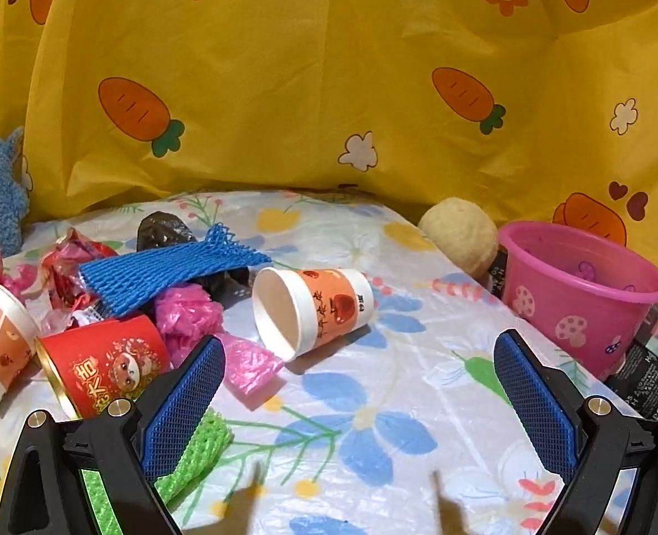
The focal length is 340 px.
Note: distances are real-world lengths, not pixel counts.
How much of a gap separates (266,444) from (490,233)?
462mm

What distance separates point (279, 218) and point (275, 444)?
1.104ft

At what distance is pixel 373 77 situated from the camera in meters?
0.438

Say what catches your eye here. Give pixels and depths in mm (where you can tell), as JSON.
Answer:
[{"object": "red paper cup", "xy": [105, 364], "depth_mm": 165}, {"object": "blue foam net", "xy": [169, 271]}, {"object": "yellow carrot-print curtain", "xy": [364, 55], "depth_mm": 407}, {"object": "dark crumpled bag", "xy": [162, 229], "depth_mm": 319}, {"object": "pale round plush", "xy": [458, 235], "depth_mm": 493}, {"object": "green foam net", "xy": [196, 453]}]

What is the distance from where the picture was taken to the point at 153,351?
0.657 ft

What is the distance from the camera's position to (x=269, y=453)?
0.187 metres

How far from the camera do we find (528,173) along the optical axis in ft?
1.908

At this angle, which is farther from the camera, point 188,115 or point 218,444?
point 188,115

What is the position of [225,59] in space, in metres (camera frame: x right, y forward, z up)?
(-0.147, 0.383, 0.277)

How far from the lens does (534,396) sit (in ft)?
0.249

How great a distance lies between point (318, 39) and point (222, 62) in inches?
5.43

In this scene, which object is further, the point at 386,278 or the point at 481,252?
the point at 481,252

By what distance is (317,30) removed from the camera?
0.347m

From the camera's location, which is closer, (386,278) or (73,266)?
(73,266)

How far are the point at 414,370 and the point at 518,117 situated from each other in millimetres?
562

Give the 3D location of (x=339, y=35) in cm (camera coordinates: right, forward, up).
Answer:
(0.7, 36.1, 29.4)

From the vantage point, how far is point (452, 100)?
20.96 inches

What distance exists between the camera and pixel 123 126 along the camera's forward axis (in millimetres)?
424
